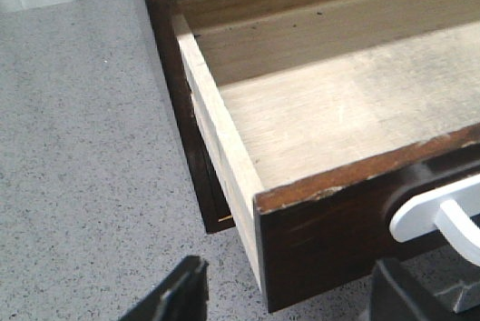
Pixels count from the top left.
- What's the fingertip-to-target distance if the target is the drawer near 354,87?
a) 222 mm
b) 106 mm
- a
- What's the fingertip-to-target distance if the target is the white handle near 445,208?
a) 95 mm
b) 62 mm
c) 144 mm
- a
